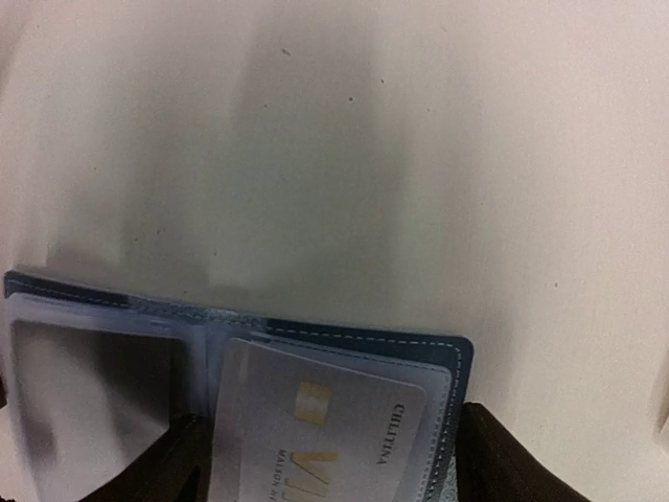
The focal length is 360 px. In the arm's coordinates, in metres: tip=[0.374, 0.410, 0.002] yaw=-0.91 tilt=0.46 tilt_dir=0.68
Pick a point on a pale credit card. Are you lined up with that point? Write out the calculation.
Pale credit card: pixel (315, 429)
Going straight down, the gripper lands at: (324, 434)
Gap right in the image: about -0.003 m
Gap up in the image: about 0.005 m
Image right, in the arm's axes = (cos(yaw), sin(yaw)) = (cos(-0.91), sin(-0.91)) = (0.614, -0.790)
Image up, in the arm's axes = (-sin(yaw), cos(yaw)) = (0.790, 0.614)
Move = gap right * image right + gap up * image up = -0.003 * (0.614, -0.790) + 0.005 * (0.790, 0.614) = (0.002, 0.005) m
Goal = tip + move = (0.374, 0.410) + (0.002, 0.005) = (0.376, 0.415) m
Distance to move = sqrt(0.002^2 + 0.005^2) = 0.005 m
Lined up (within 0.02 m)? 0.005 < 0.02, so yes
